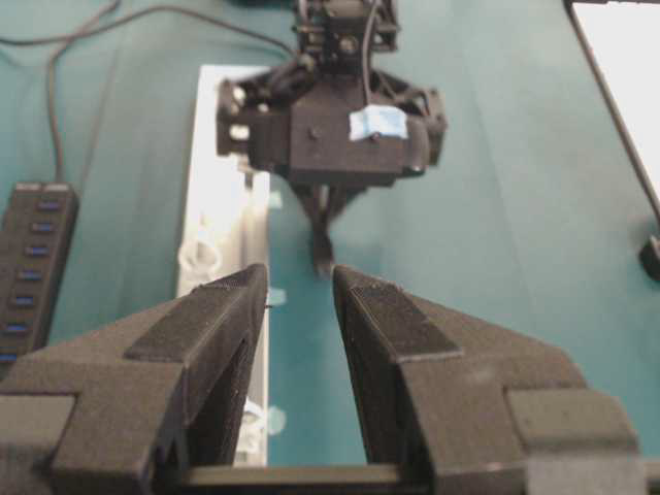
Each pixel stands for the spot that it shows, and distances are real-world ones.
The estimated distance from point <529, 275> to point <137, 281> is 0.289 meters.
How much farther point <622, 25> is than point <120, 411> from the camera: 0.642 meters.
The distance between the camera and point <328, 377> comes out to 0.430 meters.
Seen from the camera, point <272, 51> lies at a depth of 0.636 meters.
